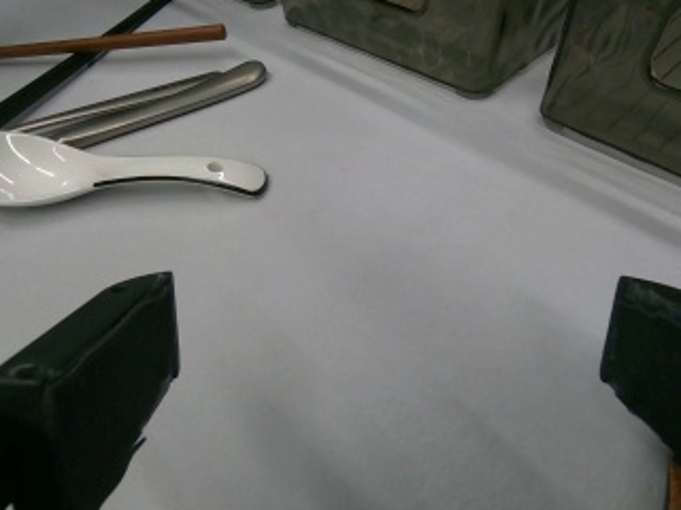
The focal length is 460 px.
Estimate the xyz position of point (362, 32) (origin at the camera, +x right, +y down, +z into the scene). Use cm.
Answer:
(1.2, -11.7, 24.3)

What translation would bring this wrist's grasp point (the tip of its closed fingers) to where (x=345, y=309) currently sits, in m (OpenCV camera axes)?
(-0.007, 0.009, 0.038)

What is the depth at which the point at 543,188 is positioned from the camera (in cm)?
17.7

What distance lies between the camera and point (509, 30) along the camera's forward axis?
0.662 ft

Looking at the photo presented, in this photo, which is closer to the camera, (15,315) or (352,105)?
(15,315)

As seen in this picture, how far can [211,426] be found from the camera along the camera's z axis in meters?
0.130

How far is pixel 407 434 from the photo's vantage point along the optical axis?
123mm

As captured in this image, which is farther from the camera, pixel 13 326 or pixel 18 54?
pixel 18 54

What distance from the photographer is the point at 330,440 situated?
12.4 centimetres

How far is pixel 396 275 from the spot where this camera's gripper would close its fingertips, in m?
0.046

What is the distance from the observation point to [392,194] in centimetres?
18.2

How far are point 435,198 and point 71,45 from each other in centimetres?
23.8

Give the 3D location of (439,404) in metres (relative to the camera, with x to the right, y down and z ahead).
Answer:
(0.027, 0.042, 0.128)

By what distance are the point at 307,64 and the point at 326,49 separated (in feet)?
0.060

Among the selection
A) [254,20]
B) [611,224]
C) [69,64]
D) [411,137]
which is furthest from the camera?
[254,20]

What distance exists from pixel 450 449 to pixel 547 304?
0.056 m

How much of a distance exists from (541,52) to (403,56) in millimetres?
70

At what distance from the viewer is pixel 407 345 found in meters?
0.140

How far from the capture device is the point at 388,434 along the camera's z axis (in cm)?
12.4

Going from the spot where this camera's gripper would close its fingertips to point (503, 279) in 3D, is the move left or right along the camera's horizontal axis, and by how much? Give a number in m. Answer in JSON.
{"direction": "right", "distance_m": 0.045}

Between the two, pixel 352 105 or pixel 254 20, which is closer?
pixel 352 105

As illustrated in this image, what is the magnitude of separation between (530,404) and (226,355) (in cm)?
9.0

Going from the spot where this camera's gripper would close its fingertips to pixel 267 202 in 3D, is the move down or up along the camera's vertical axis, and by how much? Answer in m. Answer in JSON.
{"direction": "up", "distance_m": 0.030}

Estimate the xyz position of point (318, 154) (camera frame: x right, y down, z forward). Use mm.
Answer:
(-10, -44, 202)

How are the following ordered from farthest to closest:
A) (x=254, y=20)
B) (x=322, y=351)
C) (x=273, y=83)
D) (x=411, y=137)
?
(x=254, y=20) → (x=273, y=83) → (x=411, y=137) → (x=322, y=351)

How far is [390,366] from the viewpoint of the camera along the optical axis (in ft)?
0.447

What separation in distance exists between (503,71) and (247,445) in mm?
194
